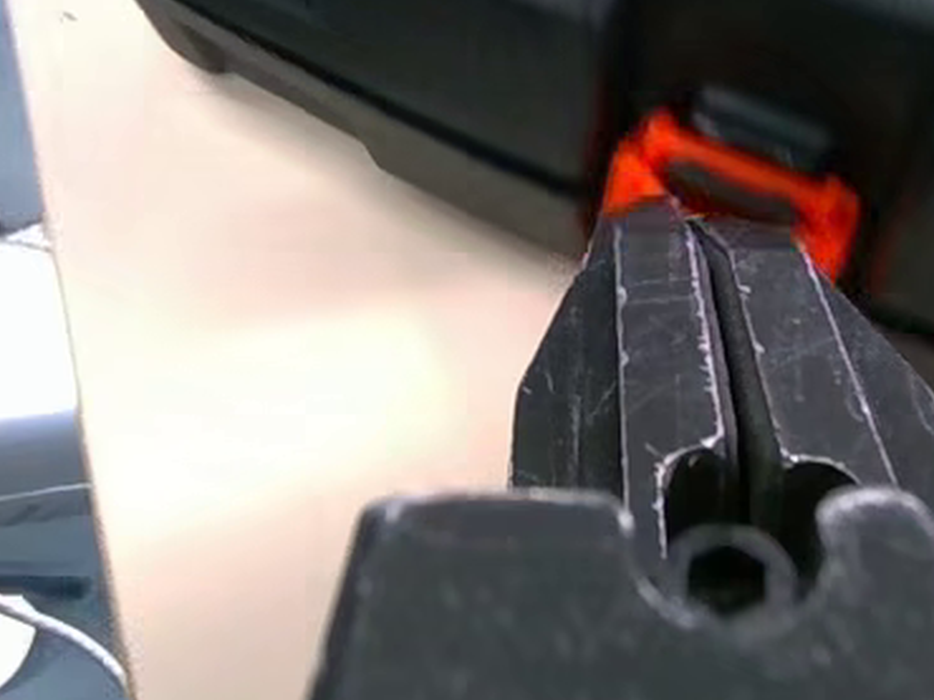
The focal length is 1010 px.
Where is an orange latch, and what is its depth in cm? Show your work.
Location: (725, 180)
Edges: (611, 155), (860, 228)
Apparent span = √((860 − 611)² + (228 − 155)²) = 259 px
Physical span ≈ 2.9 cm
Depth = focal length × physical span ÷ apparent span = 1010 × 2.9 ÷ 259 = 11.3 cm
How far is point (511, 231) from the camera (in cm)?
15.2
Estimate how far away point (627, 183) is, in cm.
11.6
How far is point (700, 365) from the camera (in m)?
0.067
